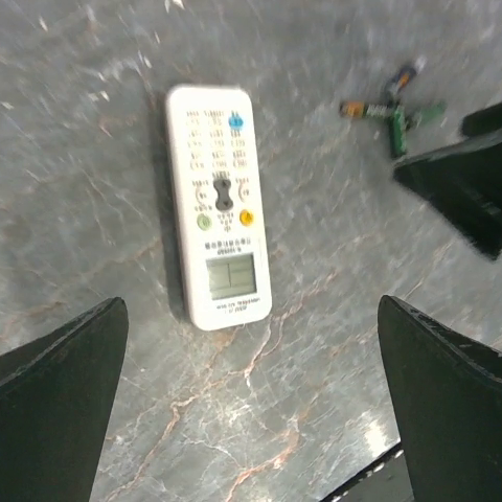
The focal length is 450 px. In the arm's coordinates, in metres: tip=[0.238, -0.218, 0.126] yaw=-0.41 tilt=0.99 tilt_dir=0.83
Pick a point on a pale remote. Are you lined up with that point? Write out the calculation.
Pale remote: pixel (223, 250)
Where the gripper would land if it went straight down: (159, 291)
Error right in the picture ≈ 0.029 m
Error up in the picture ≈ 0.022 m
Picture right, in the arm's axes = (cos(yaw), sin(yaw)) = (cos(-0.41), sin(-0.41)) = (0.917, -0.399)
Picture up, in the arm's axes = (-sin(yaw), cos(yaw)) = (0.399, 0.917)
Move = error right × picture right + error up × picture up = 0.029 × (0.917, -0.399) + 0.022 × (0.399, 0.917) = (0.035, 0.009) m
Target = tip + move = (0.238, -0.218) + (0.035, 0.009) = (0.273, -0.209) m
Length of the move = √(0.035² + 0.009²) = 0.036 m
Lined up (within 0.02 m)? 0.036 ≥ 0.02, so no
